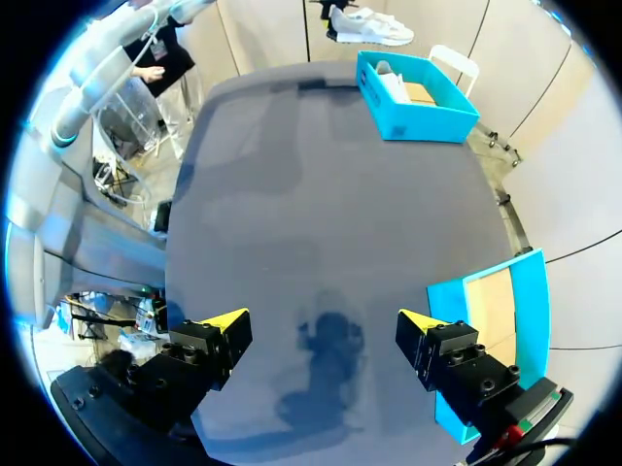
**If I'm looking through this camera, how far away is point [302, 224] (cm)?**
45cm.

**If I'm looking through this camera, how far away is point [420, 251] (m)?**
0.43m.

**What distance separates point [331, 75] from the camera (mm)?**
638mm.

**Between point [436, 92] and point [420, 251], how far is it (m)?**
0.64m.

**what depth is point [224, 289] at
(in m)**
0.41m.

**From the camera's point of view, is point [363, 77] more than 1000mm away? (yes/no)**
No.

